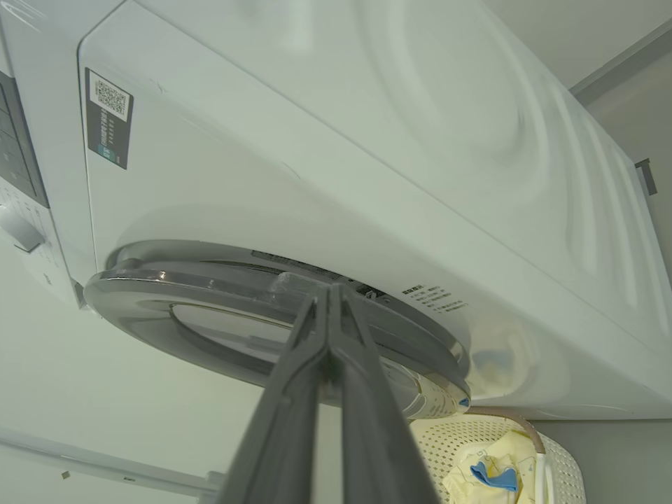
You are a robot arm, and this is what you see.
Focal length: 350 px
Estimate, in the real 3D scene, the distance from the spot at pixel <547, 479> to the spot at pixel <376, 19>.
About 22.5 inches.
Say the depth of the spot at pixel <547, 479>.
About 17.9 inches.
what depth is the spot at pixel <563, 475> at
About 18.7 inches.
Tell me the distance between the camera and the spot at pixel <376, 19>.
About 10.3 inches.
